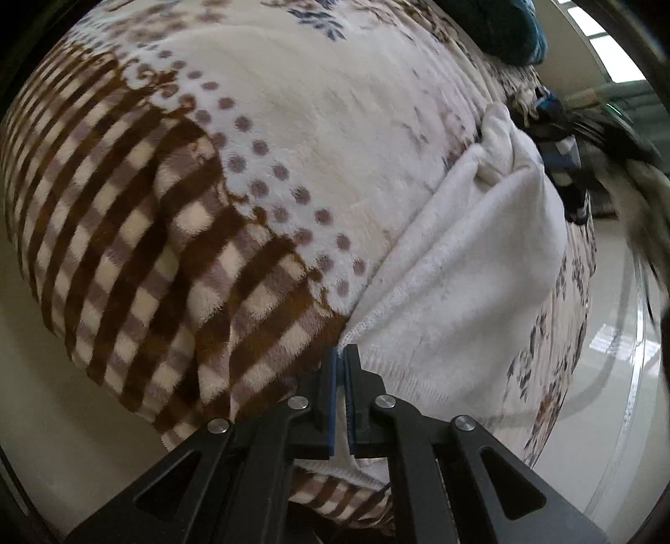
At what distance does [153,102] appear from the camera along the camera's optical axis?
0.326ft

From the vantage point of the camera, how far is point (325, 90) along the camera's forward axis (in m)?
0.166

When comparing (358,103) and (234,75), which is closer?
(234,75)

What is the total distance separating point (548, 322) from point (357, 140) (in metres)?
0.512

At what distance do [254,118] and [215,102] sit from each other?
30 mm

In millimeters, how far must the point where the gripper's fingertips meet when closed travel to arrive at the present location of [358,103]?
197

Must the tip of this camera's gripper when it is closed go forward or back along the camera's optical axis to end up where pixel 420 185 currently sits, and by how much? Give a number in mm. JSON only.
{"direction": "forward", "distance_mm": 74}

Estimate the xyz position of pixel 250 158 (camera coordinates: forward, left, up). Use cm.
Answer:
(13.5, 5.1, 7.5)

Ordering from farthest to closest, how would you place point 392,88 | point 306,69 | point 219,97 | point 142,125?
1. point 392,88
2. point 306,69
3. point 219,97
4. point 142,125

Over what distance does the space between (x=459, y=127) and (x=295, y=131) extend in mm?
216

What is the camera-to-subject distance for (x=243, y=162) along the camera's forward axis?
13.2cm

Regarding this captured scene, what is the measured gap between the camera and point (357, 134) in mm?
179

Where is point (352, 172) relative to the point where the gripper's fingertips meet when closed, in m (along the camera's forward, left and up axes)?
(0.042, -0.011, 0.115)

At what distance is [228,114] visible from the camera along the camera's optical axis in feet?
0.415

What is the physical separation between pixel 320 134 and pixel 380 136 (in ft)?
0.193

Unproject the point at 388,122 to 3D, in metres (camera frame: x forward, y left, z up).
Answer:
(0.195, -0.046, 0.145)

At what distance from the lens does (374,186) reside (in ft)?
0.597

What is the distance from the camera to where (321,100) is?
0.164 metres

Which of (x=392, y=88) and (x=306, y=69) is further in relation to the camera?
(x=392, y=88)

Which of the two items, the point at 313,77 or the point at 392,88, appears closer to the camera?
the point at 313,77

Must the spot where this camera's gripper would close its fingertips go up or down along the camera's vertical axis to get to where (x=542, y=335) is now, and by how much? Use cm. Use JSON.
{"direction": "down", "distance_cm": 6.1}

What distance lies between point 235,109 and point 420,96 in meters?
0.202

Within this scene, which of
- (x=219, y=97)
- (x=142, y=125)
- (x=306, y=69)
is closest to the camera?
(x=142, y=125)

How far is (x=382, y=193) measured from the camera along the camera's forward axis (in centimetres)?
18.4

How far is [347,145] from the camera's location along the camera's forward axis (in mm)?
173

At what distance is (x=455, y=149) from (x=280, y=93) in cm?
19.2

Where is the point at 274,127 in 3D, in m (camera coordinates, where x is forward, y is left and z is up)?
(0.144, 0.041, 0.103)
